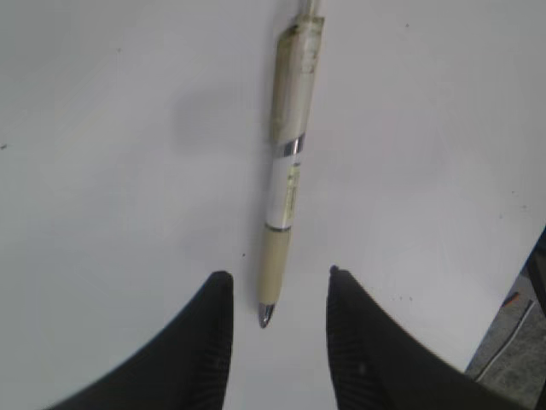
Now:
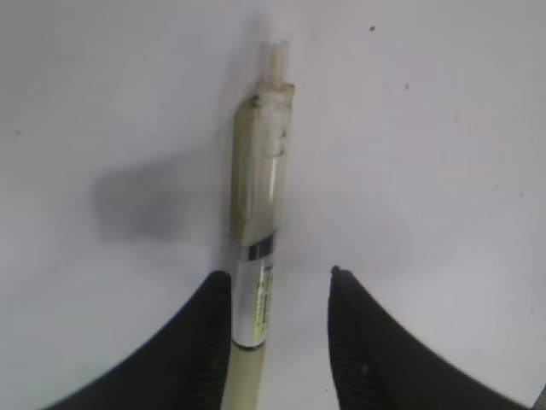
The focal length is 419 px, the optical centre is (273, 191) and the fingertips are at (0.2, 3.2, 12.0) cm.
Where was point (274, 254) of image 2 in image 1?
[302, 155]
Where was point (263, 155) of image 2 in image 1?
[298, 71]
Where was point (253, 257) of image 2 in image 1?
[287, 153]
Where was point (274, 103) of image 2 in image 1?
[308, 30]
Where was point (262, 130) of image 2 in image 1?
[298, 51]
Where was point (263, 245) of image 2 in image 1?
[294, 143]
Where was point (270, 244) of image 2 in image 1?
[299, 144]
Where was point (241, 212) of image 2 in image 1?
[278, 121]
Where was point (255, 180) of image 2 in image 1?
[291, 92]
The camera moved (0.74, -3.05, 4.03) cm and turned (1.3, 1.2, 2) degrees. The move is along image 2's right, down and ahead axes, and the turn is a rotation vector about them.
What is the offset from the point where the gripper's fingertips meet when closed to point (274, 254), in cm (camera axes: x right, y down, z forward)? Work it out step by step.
Same point in image 1: (302, 155)
Lens distortion: small
Without the rotation = (302, 155) rotated by (-1.3, -1.2, -2) degrees = (292, 164)
Disparity in y = 164 - 254 = -90 px
Pixels from centre = 164 - 191 = -27 px
Depth = (focal length * move down - pixels from centre * move ahead) / disparity = (419 * (-3.05) - (-27) * 4.03) / (-90) = (-1277.95 - (-108.81)) / (-90) = -1169.14 / (-90) = 13.0 cm
Right of the camera = (x - centre x) * depth / focal length = (274 - 273) * 13.0 / 419 = 0.0 cm
Down from the camera = (y - centre y) * depth / focal length = (254 - 191) * 13.0 / 419 = 2.0 cm
From the fingertips = (right, down, depth) - fingertips = (0.0, 2.0, 13.0) - (0.2, 3.2, 12.0) = (-0.2, -1.2, 1.0) cm
Between the fingers? maybe
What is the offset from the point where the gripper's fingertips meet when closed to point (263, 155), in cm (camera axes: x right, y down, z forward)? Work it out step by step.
Same point in image 1: (298, 71)
Lens distortion: small
Without the rotation = (298, 71) rotated by (-1.3, -1.2, -2) degrees = (285, 81)
Disparity in y = 81 - 155 = -74 px
Pixels from centre = 81 - 191 = -110 px
Depth = (focal length * move down - pixels from centre * move ahead) / disparity = (419 * (-3.05) - (-110) * 4.03) / (-74) = (-1277.95 - (-443.3)) / (-74) = -834.65 / (-74) = 11.3 cm
Right of the camera = (x - centre x) * depth / focal length = (263 - 273) * 11.3 / 419 = -0.3 cm
Down from the camera = (y - centre y) * depth / focal length = (155 - 191) * 11.3 / 419 = -1.0 cm
From the fingertips = (right, down, depth) - fingertips = (-0.3, -1.0, 11.3) - (0.2, 3.2, 12.0) = (-0.5, -4.2, -0.7) cm
Between the fingers? no
